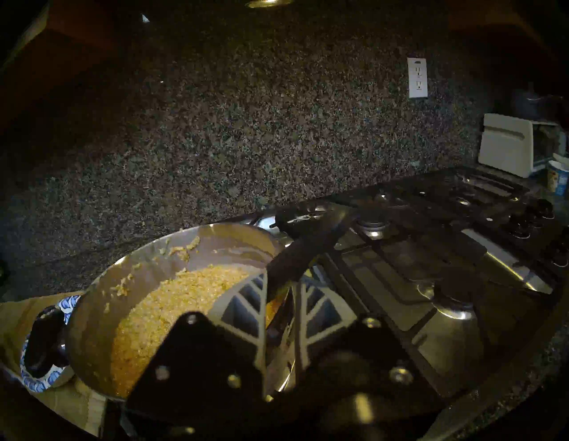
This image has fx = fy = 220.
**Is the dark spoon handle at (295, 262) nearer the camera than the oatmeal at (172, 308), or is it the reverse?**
The dark spoon handle

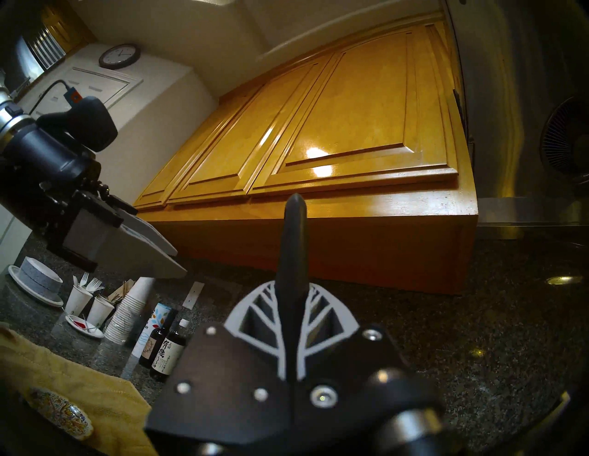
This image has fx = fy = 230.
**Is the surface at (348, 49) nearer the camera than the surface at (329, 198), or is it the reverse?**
The surface at (329, 198)

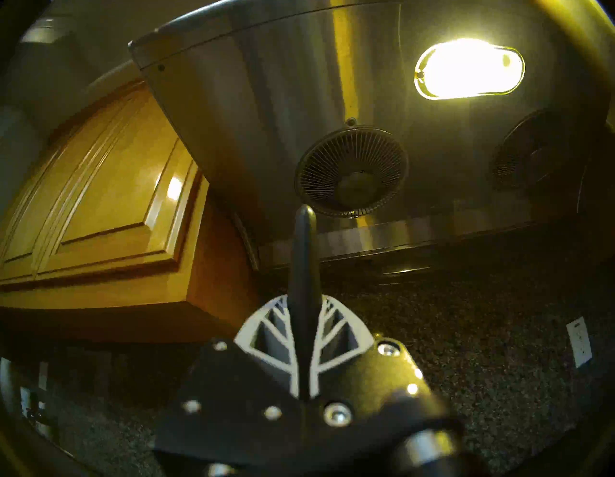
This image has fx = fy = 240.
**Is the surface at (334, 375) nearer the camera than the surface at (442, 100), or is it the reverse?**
The surface at (334, 375)

